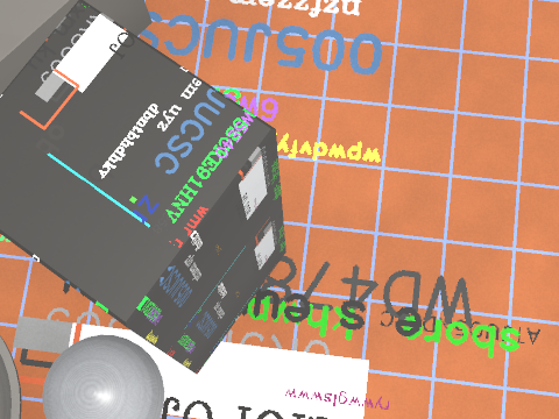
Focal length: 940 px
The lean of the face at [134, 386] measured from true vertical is 49 degrees.
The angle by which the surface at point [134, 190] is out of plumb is 90 degrees.
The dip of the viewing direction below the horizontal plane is 76 degrees.
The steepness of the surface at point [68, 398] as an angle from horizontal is 23 degrees.
